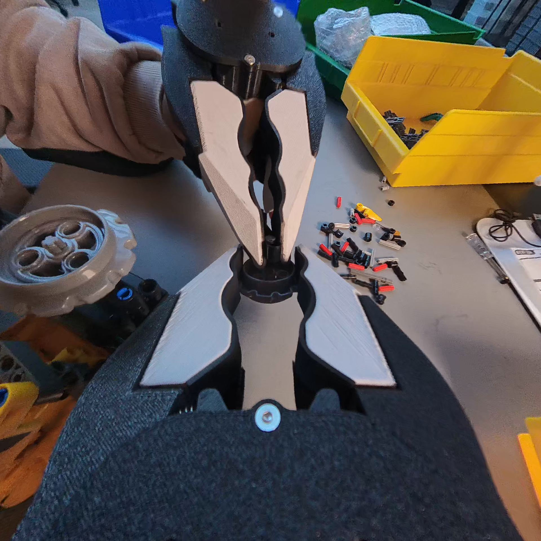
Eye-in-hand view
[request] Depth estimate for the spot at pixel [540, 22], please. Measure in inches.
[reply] 125.1 in.
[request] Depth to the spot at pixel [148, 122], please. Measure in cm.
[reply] 20.3 cm.
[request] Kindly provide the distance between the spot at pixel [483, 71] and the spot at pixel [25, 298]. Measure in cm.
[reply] 63.5 cm.
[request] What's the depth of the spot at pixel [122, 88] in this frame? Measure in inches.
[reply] 7.7 in.
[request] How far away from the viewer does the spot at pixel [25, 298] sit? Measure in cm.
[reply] 6.2 cm.
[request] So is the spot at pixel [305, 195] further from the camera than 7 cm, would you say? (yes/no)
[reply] Yes.
